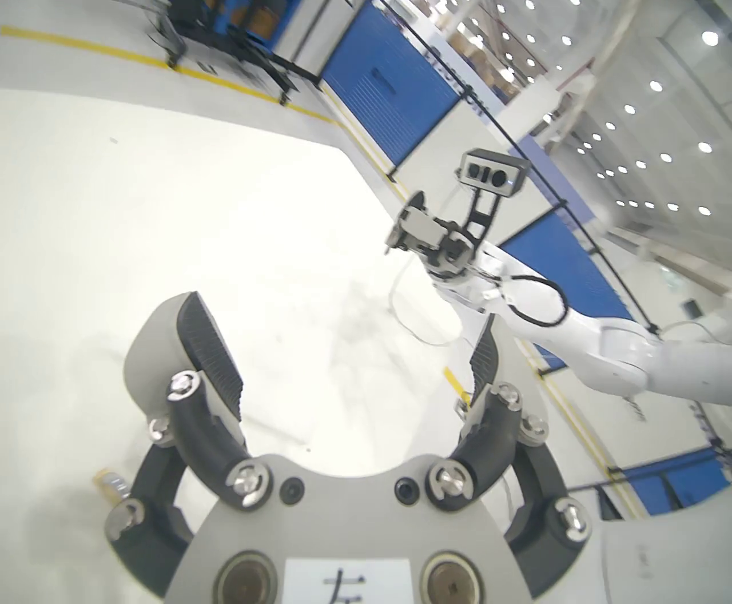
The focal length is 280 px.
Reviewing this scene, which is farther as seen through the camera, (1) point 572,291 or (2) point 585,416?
(2) point 585,416

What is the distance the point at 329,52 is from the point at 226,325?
3554 millimetres

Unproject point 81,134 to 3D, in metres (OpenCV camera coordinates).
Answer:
(-0.291, -0.178, 0.263)

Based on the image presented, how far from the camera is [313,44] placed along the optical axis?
2.508 meters

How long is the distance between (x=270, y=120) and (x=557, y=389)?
390.5 centimetres

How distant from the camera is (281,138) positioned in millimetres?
542

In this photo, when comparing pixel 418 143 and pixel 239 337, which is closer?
pixel 239 337

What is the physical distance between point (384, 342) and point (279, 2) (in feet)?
10.523

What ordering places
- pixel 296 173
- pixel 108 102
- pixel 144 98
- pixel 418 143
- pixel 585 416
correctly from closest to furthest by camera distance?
pixel 108 102, pixel 296 173, pixel 144 98, pixel 418 143, pixel 585 416

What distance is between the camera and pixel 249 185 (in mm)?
408

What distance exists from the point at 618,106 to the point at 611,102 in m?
0.171

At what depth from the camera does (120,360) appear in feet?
0.684

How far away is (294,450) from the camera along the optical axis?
0.892 ft

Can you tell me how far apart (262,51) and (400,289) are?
2.595 meters

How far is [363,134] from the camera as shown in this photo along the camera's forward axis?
2951mm

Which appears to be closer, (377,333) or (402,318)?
(377,333)

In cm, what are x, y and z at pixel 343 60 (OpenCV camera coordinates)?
(-12.5, -249.5, 272.2)

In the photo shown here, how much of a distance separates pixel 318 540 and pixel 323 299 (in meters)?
0.355

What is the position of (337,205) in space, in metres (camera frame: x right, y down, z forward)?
(-0.038, -0.201, 0.567)

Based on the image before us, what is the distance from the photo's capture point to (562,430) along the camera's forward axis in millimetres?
2696

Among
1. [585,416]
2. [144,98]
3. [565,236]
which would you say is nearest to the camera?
[144,98]

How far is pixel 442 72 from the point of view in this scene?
2441 mm

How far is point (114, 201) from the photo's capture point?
260 millimetres
